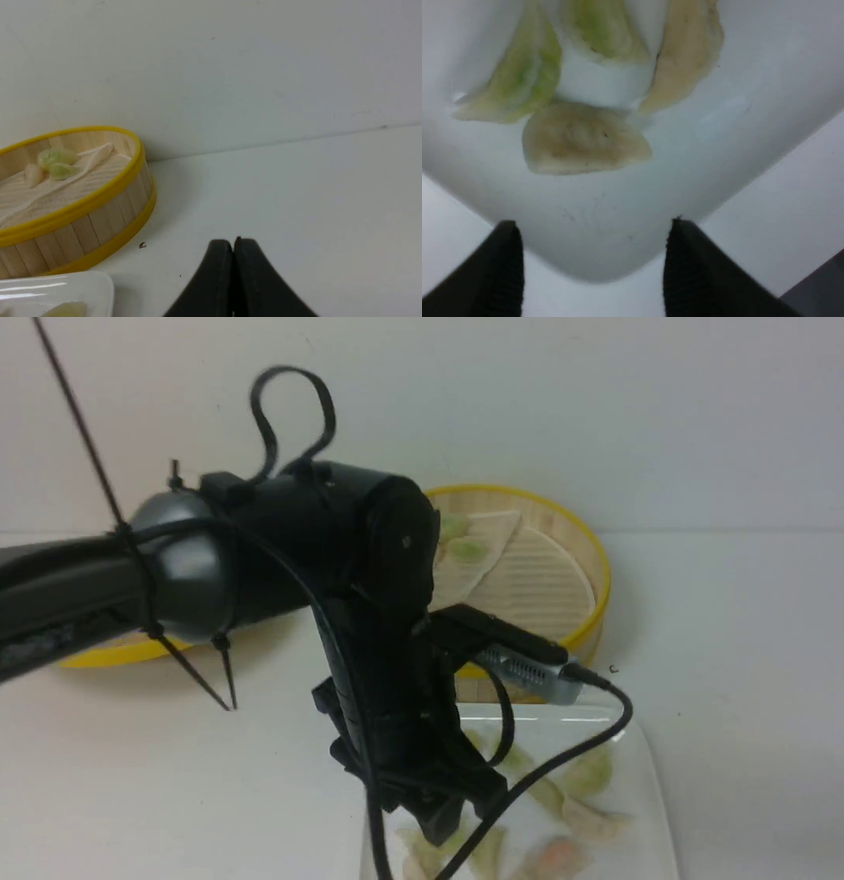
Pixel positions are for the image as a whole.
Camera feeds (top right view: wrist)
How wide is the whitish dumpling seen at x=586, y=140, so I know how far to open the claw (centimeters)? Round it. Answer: About 3 cm
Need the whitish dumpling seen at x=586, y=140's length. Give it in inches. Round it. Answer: About 2 in
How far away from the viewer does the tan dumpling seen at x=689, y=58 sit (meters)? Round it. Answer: About 0.18 m
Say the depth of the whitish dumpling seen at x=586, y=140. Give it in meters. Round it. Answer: About 0.19 m
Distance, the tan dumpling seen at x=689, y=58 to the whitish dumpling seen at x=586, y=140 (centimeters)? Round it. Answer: About 5 cm
